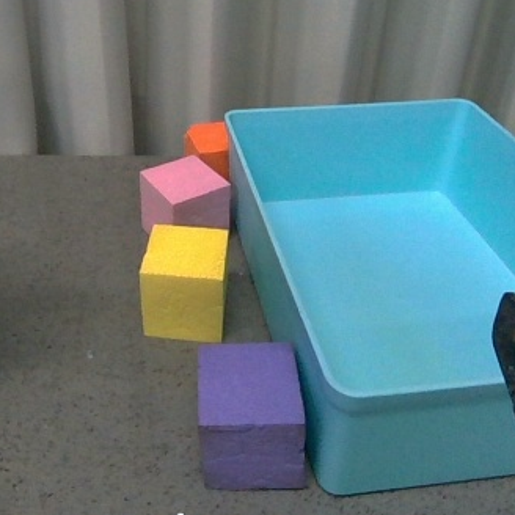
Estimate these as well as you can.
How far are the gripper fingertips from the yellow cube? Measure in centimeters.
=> 34.4 centimeters
